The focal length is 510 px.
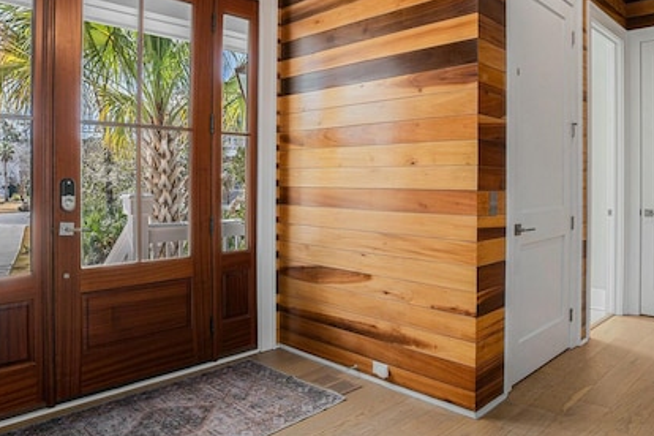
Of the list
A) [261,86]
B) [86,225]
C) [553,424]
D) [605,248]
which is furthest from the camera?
[605,248]

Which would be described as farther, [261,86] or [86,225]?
[261,86]

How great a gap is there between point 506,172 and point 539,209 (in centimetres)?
51

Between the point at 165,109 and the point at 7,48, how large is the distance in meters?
0.80

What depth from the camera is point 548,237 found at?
3153 mm

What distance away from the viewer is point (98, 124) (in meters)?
2.94

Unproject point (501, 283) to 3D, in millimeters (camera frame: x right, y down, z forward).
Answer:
(955, 355, 2719)

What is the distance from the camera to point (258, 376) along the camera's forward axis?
10.7 ft

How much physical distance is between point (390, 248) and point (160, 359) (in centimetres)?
153

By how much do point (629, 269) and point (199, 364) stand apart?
358 cm

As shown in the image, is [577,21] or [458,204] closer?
[458,204]

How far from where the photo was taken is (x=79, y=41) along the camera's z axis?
2846mm

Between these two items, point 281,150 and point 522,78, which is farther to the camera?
point 281,150

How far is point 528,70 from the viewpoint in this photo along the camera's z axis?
2.86 meters

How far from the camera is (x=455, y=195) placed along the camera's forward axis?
2582mm

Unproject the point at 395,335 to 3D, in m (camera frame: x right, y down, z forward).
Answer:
(0.41, 0.67, 2.97)

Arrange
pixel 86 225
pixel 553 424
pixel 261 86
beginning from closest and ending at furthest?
pixel 553 424 < pixel 86 225 < pixel 261 86

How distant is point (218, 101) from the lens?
132 inches

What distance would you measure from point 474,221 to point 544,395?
1134 millimetres

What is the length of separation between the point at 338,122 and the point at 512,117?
1.09 metres

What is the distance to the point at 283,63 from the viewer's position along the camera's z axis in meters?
3.66

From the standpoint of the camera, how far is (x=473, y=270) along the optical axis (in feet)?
8.30

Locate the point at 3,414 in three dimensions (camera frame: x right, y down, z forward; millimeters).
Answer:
(-1550, 945, 2763)
